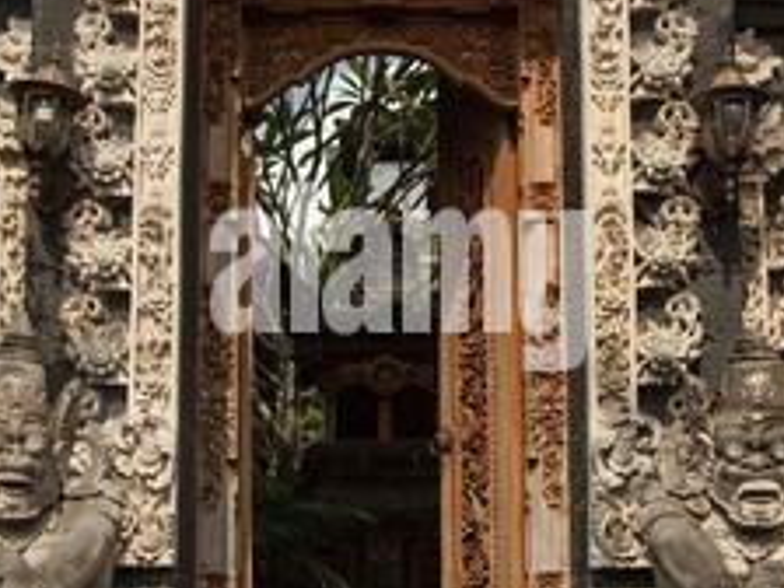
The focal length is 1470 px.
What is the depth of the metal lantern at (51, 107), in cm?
568.4
